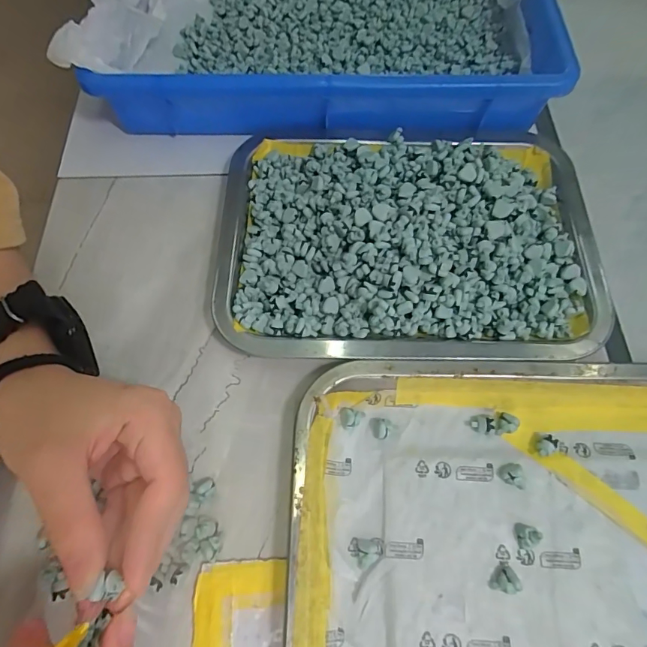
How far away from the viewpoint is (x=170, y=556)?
0.813 ft

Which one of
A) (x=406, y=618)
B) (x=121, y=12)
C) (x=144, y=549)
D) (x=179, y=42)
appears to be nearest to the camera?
(x=144, y=549)

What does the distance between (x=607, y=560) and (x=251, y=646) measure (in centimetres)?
20.1

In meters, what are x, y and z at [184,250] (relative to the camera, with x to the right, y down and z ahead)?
(-0.106, -0.056, 0.343)

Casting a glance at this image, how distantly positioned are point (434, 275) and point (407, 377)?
0.222 feet

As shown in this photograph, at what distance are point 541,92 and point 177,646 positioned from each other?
0.456 metres

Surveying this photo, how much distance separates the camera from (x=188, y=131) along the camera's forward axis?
0.380 meters

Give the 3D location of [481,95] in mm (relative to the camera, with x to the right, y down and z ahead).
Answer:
(126, -182, 358)

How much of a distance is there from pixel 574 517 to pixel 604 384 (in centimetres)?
8.5

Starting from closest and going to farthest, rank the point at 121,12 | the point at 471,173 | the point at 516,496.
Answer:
the point at 516,496 < the point at 471,173 < the point at 121,12

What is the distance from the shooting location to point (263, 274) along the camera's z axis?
1.032 feet

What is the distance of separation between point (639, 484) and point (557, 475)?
0.165ft

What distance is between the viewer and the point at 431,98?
0.361m

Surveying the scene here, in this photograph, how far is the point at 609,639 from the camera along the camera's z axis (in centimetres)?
23.6

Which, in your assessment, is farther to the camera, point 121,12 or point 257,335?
point 121,12

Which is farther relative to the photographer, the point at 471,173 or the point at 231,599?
the point at 471,173

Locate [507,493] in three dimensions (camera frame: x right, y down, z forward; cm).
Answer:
(10.9, 10.1, 26.6)

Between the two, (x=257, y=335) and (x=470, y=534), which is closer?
(x=470, y=534)

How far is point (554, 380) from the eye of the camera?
28.6 cm

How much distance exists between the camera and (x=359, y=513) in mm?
261

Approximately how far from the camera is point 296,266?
310 millimetres

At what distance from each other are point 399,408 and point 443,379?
34 mm

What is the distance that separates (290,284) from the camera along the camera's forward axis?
31.0cm
